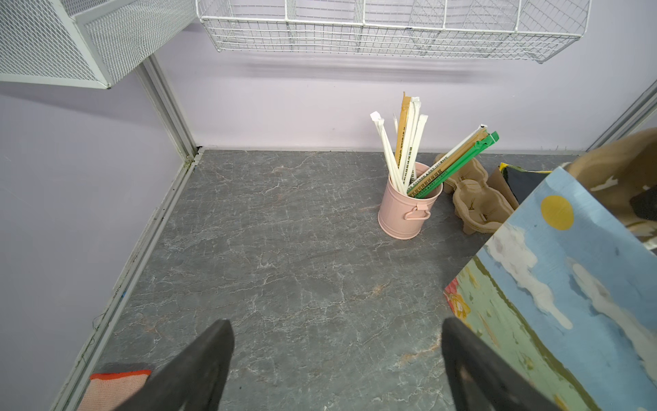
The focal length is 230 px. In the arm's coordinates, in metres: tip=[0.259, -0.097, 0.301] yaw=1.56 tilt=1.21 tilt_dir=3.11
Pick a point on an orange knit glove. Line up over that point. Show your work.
Orange knit glove: pixel (116, 387)
Spot straight below the gripper: (320, 401)
Gap right in the picture ≈ -0.263 m
Gap up in the picture ≈ 0.014 m
Picture right, in the arm's axes = (cos(yaw), sin(yaw)) = (cos(1.56), sin(1.56)) = (0.011, 1.000)
Picture up, in the arm's axes = (-sin(yaw), cos(yaw)) = (-1.000, 0.011)
Move = gap right × picture right + gap up × picture up = -0.263 × (0.011, 1.000) + 0.014 × (-1.000, 0.011) = (-0.017, -0.263) m
New position = tip + move = (0.259, -0.097) + (-0.017, -0.263) = (0.242, -0.360) m
Distance to move = √((-0.017)² + (-0.263)²) = 0.264 m
Already lined up (within 0.02 m)? 0.264 ≥ 0.02, so no
